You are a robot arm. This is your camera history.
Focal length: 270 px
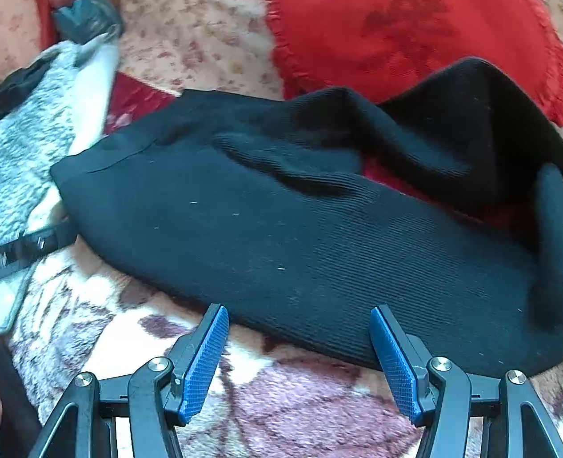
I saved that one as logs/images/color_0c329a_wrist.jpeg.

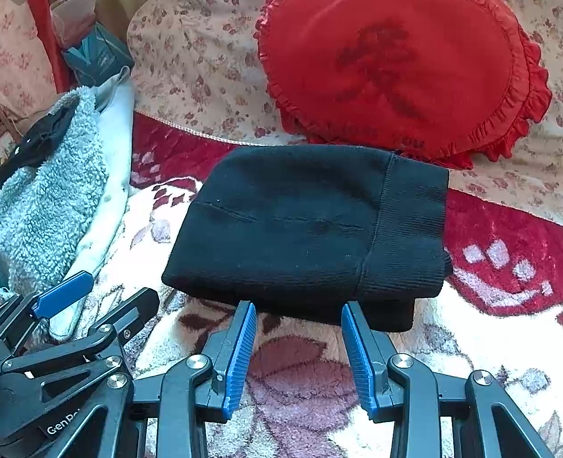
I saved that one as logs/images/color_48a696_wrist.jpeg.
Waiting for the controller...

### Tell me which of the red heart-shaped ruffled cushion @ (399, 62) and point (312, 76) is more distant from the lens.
point (312, 76)

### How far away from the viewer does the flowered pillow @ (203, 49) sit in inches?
19.7

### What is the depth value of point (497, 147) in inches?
11.4

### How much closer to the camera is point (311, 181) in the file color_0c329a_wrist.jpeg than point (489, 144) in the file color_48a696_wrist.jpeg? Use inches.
3.9

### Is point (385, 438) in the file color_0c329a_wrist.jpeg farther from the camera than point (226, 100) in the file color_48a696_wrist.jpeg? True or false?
False.

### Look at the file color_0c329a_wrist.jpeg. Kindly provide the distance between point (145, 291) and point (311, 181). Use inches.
5.4

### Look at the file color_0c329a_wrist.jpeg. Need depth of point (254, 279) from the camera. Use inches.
6.1

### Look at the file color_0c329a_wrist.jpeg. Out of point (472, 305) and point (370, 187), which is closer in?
point (472, 305)

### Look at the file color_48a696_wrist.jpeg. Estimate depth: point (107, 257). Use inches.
12.4

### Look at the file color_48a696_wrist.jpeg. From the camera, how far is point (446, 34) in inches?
8.4

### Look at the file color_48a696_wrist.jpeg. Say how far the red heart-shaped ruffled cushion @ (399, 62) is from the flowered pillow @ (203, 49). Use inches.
17.5

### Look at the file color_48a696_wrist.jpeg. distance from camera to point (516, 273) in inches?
6.6

